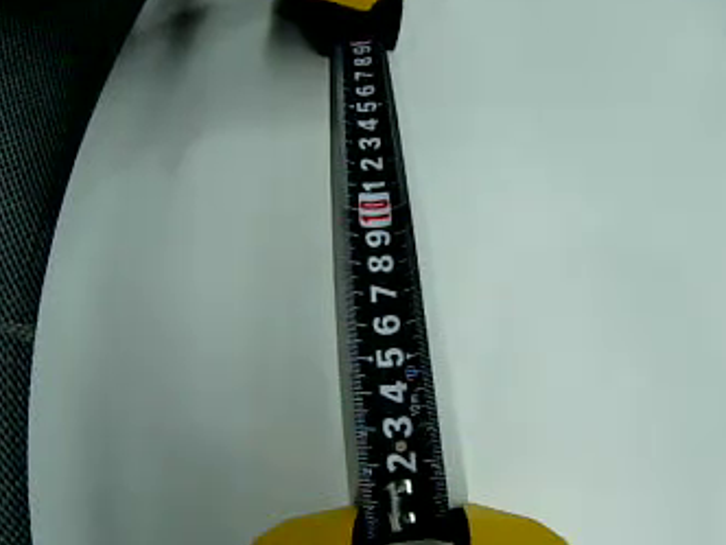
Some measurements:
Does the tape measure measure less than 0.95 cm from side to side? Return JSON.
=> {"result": false}
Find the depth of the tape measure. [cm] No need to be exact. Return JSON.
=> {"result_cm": 12}
